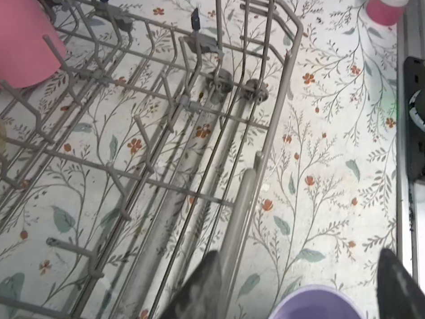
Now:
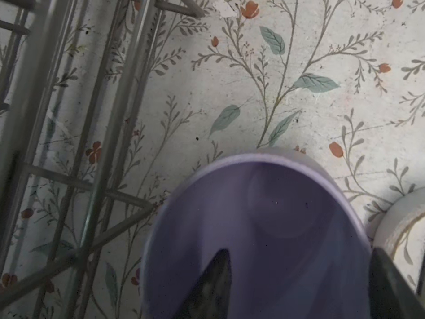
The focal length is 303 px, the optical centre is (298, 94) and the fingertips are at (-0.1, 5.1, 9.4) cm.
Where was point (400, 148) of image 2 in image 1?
[368, 302]
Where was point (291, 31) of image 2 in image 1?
[293, 219]
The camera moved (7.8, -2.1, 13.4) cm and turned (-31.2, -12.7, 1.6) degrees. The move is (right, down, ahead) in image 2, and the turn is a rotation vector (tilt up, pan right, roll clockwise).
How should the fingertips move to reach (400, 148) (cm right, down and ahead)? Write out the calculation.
Same point in image 1: (368, 302)
Lens distortion: small, but non-square pixels can throw off triangulation
Depth ≈ 20.3 cm
Right of the camera ≈ 6.9 cm
Down from the camera ≈ 3.4 cm
Offset = (right, down, depth) − fingertips = (6.9, 3.4, 20.3) − (-0.1, 5.1, 9.4) = (7.0, -1.7, 10.9) cm
Would the fingertips close on that exact spot? no
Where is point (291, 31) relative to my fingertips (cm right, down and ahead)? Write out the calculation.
Same point in image 1: (293, 219)
Lens distortion: small
Corrected for the turn = (293, 219) rotated by (31.2, 12.7, -1.6) degrees = (362, 46)
Disparity in x = 362 − 291 = 71 px
Pixels from centre = 362 − 298 = 64 px
Depth = (focal length × move right − pixels from centre × move ahead) / disparity = (303 × 7.8 − 64 × 13.4) / 71 = (2363.4 − 857.6) / 71 = 1505.8 / 71 = 21.2 cm
Right of the camera ≈ -0.5 cm
Down from the camera ≈ -4.1 cm
Offset = (right, down, depth) − fingertips = (-0.5, -4.1, 21.2) − (-0.1, 5.1, 9.4) = (-0.4, -9.2, 11.8) cm
Would the fingertips close on that exact spot? no
